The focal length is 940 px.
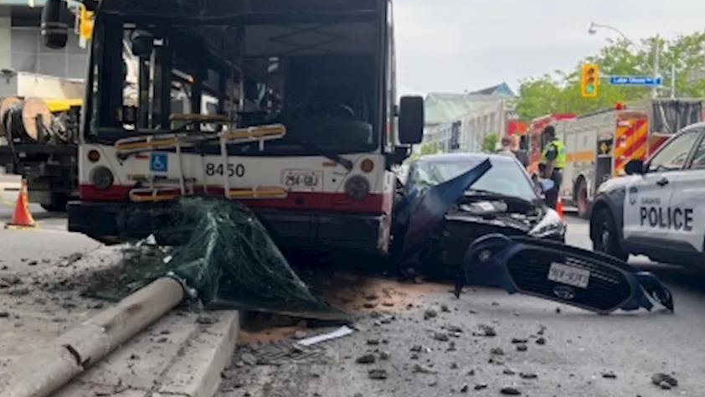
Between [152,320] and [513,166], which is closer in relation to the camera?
[152,320]

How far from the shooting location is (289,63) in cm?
796

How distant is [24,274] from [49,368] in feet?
14.4

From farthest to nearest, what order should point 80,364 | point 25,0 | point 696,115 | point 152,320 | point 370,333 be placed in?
point 25,0 → point 696,115 → point 370,333 → point 152,320 → point 80,364

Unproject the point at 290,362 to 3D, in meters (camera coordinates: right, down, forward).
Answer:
(-0.42, 1.11, 6.34)

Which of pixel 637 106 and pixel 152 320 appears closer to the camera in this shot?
pixel 152 320

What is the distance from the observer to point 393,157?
27.5ft

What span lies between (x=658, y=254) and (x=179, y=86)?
5723mm

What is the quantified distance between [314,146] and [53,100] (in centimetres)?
1356

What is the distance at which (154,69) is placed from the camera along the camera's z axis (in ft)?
26.6

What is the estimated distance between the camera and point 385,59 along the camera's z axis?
7.87m

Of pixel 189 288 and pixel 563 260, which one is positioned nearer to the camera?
pixel 189 288

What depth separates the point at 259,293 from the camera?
737 cm

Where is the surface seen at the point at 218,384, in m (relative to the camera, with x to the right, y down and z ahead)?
(-0.81, 1.12, 5.59)

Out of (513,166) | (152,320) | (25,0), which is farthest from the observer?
(25,0)

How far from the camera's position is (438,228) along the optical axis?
32.1ft

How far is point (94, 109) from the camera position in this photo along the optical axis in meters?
8.02

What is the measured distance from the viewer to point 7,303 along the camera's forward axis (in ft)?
22.4

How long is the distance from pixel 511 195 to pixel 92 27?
5.23 meters

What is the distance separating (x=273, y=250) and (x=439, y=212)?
2.53 metres

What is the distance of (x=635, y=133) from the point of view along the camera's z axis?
23385mm

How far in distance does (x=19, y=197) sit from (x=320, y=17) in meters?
8.07

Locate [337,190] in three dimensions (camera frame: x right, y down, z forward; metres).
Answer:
(-0.13, -0.07, 7.78)
